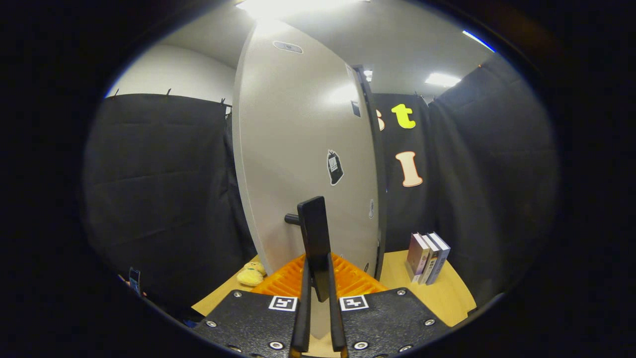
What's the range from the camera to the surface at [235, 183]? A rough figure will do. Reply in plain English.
1061 millimeters from the camera.
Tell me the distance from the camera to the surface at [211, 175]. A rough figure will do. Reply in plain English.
It's roughly 987 millimeters from the lens.
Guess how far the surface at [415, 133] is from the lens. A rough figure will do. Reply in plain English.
The surface at [415, 133] sits about 1171 millimeters away.
